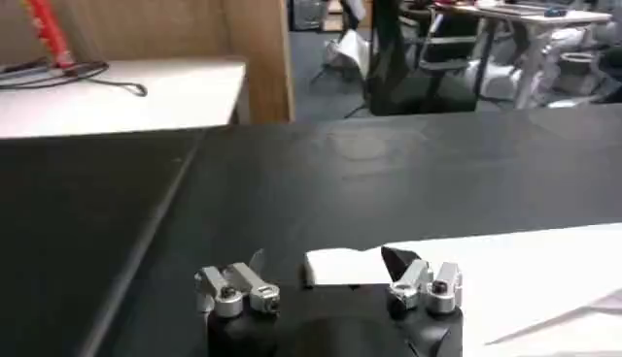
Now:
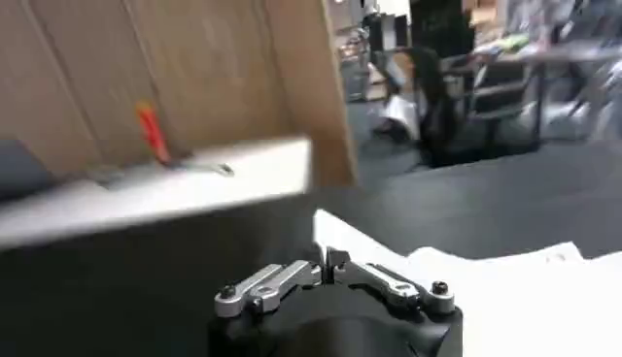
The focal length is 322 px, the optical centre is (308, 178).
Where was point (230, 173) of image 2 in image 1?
[144, 92]
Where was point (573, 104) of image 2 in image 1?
[513, 67]
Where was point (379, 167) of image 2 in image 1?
[325, 105]
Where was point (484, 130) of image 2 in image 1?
[428, 82]
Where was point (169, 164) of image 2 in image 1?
[72, 72]
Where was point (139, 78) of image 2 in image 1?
out of view
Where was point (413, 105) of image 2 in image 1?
[368, 43]
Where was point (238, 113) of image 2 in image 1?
[167, 23]
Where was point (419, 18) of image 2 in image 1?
out of view
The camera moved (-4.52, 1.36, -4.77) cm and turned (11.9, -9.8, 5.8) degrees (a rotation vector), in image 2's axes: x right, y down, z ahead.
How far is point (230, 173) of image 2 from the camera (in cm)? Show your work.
Match in image 1: (144, 92)
Lens distortion: small
Without the rotation = (144, 92) rotated by (-11.9, 9.8, -5.8) degrees = (208, 177)
Shift in x = 208 - 230 = -22 px
Pixels from centre = 208 - 308 = -100 px
Depth = (focal length · move right - pixels from centre · move ahead) / shift = (322 · (-4.52) - (-100) · (-4.77)) / (-22) = (-1455.44 - 477) / (-22) = -1932.44 / (-22) = 87.8 cm
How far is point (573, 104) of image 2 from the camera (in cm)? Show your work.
Match in image 1: (513, 67)
Lens distortion: small
Without the rotation = (513, 67) rotated by (-11.9, 9.8, -5.8) degrees = (574, 104)
Shift in x = 574 - 573 = 1 px, too small to triangulate
Depth by eye ≈ 264.5 cm
